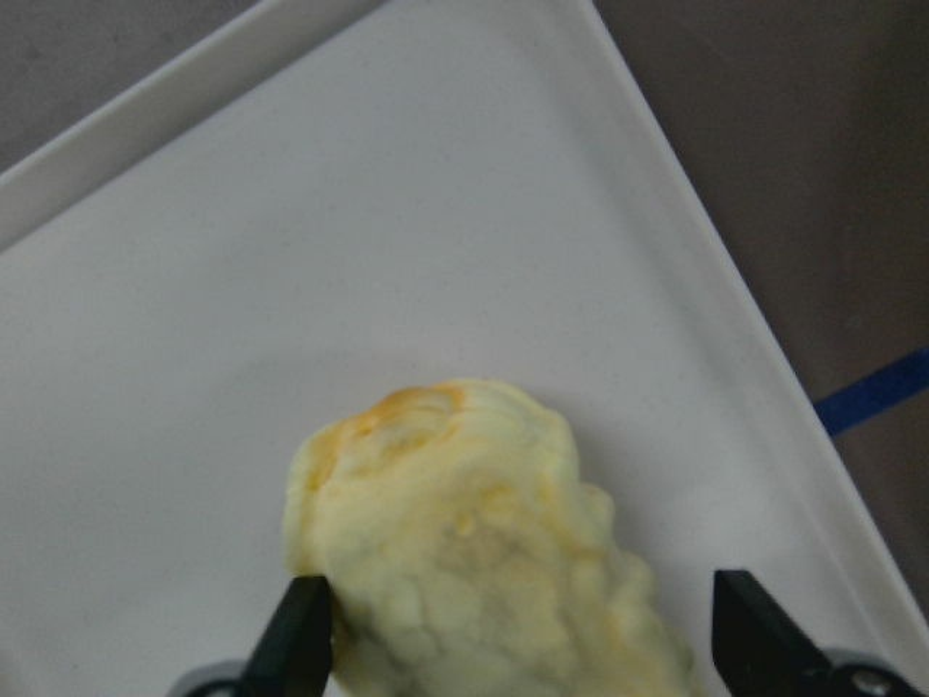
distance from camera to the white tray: 16.2 cm.
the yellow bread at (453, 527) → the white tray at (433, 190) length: 7.9 cm.
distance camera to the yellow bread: 12.9 cm.
